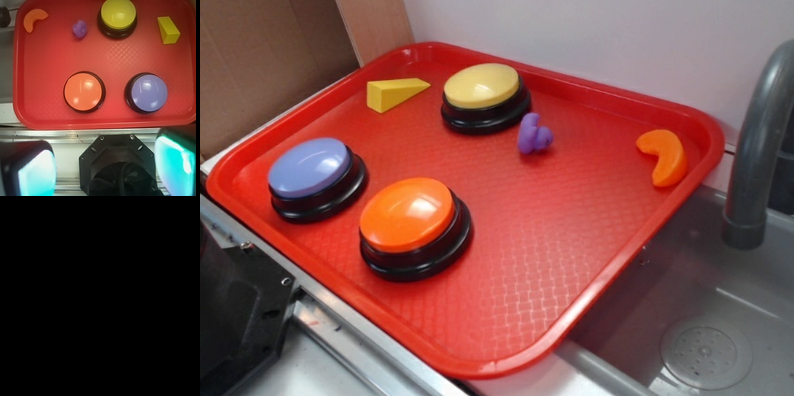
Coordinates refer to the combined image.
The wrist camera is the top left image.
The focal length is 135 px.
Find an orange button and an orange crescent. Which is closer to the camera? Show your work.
Orange button: pixel (83, 91), depth ≈ 24.9 cm
Orange crescent: pixel (34, 19), depth ≈ 28.1 cm
Comparison: 24.9 < 28.1
Closer: orange button
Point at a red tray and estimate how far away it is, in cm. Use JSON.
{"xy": [47, 81], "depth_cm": 28.1}
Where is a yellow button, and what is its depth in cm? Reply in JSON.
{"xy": [118, 16], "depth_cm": 25.3}
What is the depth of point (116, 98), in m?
0.28
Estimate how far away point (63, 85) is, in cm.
28.1
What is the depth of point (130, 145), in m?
0.26
